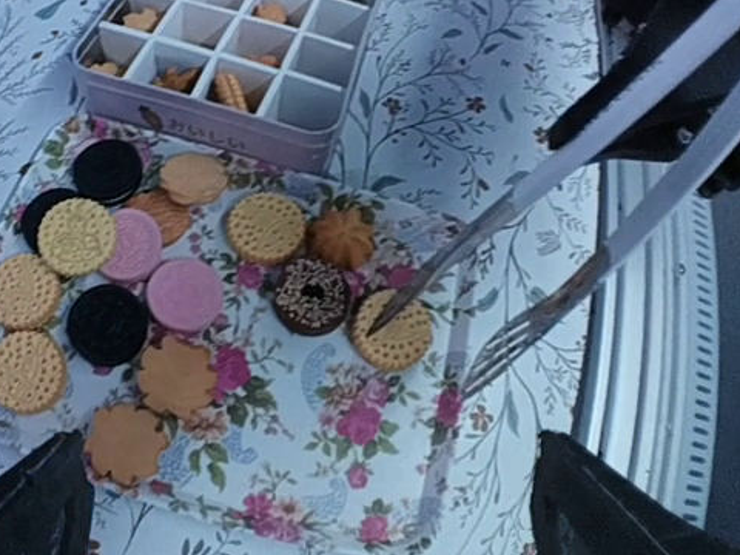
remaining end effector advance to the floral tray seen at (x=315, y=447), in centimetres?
That'd be 12.1 cm.

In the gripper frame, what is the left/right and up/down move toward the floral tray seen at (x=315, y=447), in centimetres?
It's 0.3 cm to the right and 14.7 cm down in the gripper's frame.

